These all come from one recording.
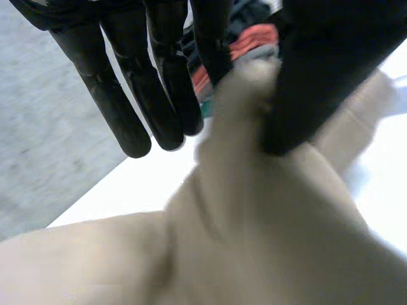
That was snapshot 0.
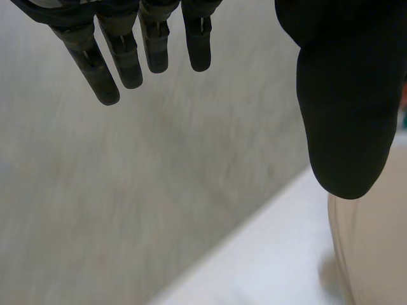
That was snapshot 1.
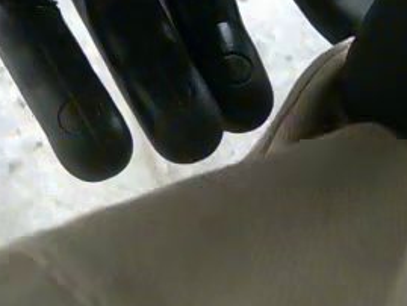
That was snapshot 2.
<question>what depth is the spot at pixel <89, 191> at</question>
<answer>Approximately 730 mm</answer>
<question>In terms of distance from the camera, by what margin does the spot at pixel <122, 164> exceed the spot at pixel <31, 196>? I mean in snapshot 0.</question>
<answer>Approximately 152 mm</answer>
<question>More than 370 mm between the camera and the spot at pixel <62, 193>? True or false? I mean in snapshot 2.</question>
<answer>True</answer>
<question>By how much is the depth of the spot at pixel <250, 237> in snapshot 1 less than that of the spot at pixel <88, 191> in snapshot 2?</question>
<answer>107 mm</answer>
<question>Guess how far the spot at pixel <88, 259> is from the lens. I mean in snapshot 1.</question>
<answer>Approximately 583 mm</answer>
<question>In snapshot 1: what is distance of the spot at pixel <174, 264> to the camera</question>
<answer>Approximately 642 mm</answer>
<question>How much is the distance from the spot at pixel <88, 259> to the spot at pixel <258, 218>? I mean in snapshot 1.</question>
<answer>Approximately 446 mm</answer>
